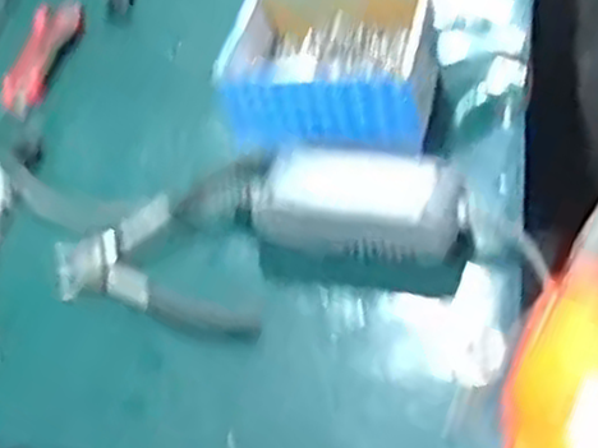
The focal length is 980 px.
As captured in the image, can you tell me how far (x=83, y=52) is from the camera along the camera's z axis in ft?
2.615

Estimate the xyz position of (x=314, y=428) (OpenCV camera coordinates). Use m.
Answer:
(0.008, 0.102, 0.489)

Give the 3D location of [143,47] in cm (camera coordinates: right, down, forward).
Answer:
(-12.7, -14.4, 80.0)

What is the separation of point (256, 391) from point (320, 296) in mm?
73

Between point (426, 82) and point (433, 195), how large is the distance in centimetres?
10.5

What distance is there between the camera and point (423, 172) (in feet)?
1.856

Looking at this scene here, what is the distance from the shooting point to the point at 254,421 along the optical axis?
1.643 ft

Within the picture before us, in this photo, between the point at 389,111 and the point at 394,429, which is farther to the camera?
the point at 389,111

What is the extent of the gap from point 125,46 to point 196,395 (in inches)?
14.45

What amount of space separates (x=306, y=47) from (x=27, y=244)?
0.230 meters

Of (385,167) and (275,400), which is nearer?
(275,400)

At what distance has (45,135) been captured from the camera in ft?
2.363

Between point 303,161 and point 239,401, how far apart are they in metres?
0.160

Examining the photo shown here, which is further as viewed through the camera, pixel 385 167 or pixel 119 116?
pixel 119 116

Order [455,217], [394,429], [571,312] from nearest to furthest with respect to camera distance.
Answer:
[571,312]
[394,429]
[455,217]

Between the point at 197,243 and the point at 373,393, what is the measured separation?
15.9 cm

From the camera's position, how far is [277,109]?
0.638 m

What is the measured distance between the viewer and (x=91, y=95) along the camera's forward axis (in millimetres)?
752

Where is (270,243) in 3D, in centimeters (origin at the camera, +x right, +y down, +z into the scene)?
(-1.8, 1.2, 60.2)

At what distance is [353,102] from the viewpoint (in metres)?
0.619

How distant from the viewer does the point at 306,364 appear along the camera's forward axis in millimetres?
525

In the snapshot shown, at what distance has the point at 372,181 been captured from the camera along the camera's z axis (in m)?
0.575

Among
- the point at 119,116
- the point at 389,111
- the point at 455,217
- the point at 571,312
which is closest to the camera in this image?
the point at 571,312
